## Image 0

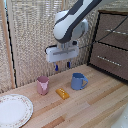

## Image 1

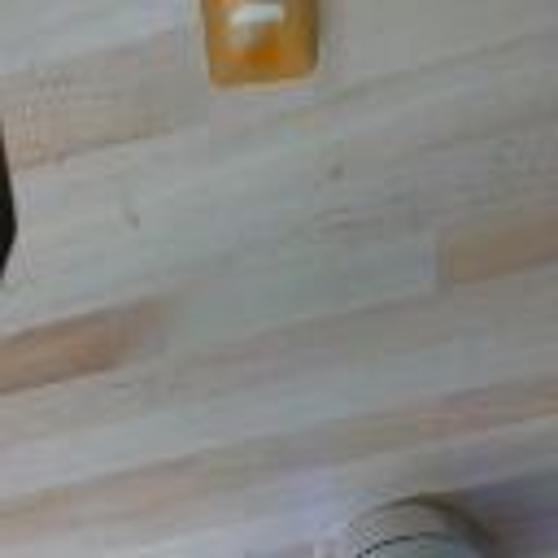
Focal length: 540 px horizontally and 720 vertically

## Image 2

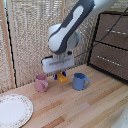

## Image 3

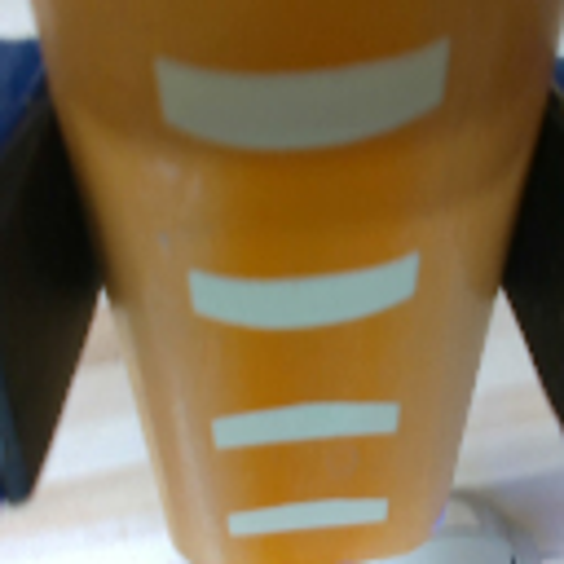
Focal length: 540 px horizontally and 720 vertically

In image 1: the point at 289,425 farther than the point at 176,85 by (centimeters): 11.7
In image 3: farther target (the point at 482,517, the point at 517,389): point at 482,517
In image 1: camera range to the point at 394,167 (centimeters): 29.4
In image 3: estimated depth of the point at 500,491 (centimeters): 41.1
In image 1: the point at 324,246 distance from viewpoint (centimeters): 31.6
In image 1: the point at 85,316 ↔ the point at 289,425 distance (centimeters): 15.0
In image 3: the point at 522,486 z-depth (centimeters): 41.0
